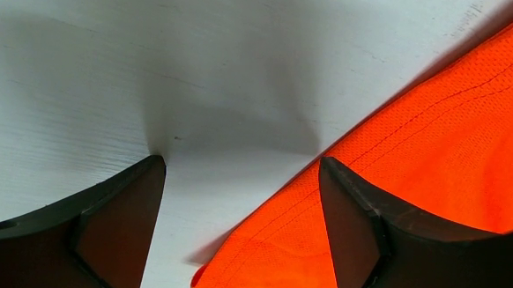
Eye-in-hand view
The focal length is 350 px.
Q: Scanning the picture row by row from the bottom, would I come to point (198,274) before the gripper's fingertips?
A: Yes.
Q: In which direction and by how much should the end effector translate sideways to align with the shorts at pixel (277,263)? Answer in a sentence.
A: Relative to the jaws, the side-to-side position of the shorts at pixel (277,263) is 2.1 centimetres right.
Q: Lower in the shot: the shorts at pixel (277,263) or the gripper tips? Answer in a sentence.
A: The shorts at pixel (277,263) is lower in the shot.
